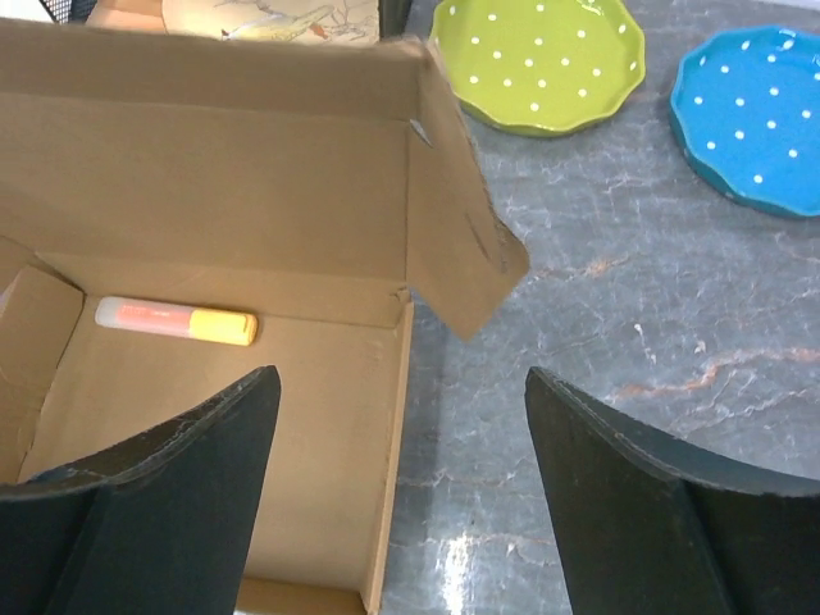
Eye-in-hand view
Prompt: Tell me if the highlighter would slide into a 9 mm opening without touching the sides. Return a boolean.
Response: False

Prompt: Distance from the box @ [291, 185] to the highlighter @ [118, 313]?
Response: Around 218 mm.

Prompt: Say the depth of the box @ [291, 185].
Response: Around 228 mm.

